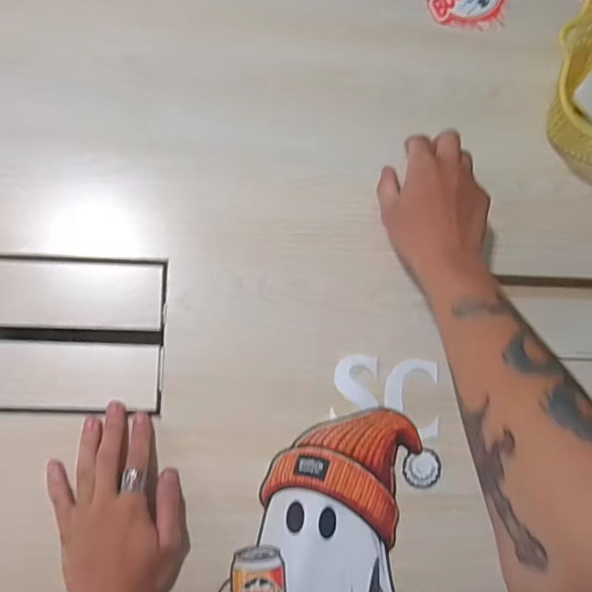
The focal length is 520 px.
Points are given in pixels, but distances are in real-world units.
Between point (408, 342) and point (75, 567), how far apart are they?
35.5 cm

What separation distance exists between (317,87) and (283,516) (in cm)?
43.0

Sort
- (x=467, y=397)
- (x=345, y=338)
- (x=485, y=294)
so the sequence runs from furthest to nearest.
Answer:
(x=345, y=338), (x=485, y=294), (x=467, y=397)

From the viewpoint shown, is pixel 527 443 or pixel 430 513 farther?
pixel 430 513

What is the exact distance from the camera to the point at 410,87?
569mm

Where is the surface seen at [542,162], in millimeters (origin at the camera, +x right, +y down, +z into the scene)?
(253, -136, 560)

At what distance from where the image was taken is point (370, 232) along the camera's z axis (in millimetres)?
526

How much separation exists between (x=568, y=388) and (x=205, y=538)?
333mm

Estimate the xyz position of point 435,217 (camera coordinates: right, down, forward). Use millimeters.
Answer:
(113, -63, 436)

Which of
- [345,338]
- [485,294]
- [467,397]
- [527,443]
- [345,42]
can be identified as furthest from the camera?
[345,42]

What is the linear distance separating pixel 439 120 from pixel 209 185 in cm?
25.3

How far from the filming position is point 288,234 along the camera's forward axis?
52.7 cm

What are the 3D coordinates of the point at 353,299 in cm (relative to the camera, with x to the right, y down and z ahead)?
(5.5, 0.5, 50.6)

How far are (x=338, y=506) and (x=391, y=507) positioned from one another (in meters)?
0.051

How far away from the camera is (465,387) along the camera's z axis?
0.345 metres

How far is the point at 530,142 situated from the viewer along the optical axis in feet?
1.845

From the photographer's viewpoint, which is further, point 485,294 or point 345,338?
point 345,338

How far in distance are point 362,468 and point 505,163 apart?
1.140 ft

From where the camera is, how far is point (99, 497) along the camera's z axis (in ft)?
1.412

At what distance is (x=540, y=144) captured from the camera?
1.840 ft

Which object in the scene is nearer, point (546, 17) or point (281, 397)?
point (281, 397)

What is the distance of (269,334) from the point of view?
50.2 cm

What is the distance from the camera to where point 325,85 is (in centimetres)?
56.2
